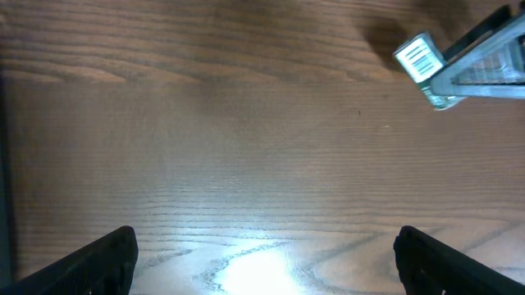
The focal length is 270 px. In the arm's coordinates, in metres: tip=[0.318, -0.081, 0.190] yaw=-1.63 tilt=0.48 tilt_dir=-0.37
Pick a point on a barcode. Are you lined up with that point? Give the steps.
Barcode: pixel (416, 56)
Going straight down, the gripper lands at: (235, 178)
Gap right in the image ≈ 0.151 m
Gap up in the image ≈ 0.114 m
Image right, in the arm's axes = (cos(yaw), sin(yaw)) = (cos(-1.63), sin(-1.63)) = (-0.059, -0.998)
Image up, in the arm's axes = (-sin(yaw), cos(yaw)) = (0.998, -0.059)
Move = gap right * image right + gap up * image up = 0.151 * (-0.059, -0.998) + 0.114 * (0.998, -0.059) = (0.105, -0.157) m
Goal = tip + move = (0.318, -0.081) + (0.105, -0.157) = (0.423, -0.238) m
Distance to move = sqrt(0.105^2 + (-0.157)^2) = 0.189 m
Lined up (within 0.02 m)? 0.189 >= 0.02, so no
